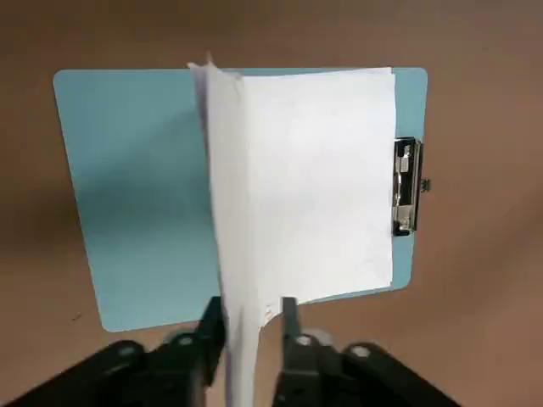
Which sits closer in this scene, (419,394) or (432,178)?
(419,394)

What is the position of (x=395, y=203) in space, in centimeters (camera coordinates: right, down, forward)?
(12.1, -0.5, 32.4)

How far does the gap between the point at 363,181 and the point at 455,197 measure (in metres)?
0.110

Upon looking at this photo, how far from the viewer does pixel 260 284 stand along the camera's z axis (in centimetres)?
31.7

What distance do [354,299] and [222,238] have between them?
10.03 inches

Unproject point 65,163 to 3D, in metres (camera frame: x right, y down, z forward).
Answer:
(-0.162, -0.035, 0.255)

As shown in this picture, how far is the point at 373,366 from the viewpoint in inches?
3.74

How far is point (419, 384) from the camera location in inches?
3.43

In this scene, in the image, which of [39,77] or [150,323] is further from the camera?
[150,323]

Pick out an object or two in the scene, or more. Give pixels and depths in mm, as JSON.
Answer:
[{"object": "clip", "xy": [406, 186], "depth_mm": 321}, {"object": "paper", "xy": [315, 186], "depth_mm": 304}, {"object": "clipboard", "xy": [136, 194], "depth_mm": 273}]

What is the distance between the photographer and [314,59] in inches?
10.88

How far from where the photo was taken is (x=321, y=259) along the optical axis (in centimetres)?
32.4

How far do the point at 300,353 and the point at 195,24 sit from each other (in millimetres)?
248

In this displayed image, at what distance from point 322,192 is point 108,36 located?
8.36 inches

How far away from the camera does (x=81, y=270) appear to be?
27.9cm

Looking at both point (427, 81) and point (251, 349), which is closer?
point (251, 349)

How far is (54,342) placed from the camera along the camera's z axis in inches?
11.42

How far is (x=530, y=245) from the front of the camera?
1.252ft
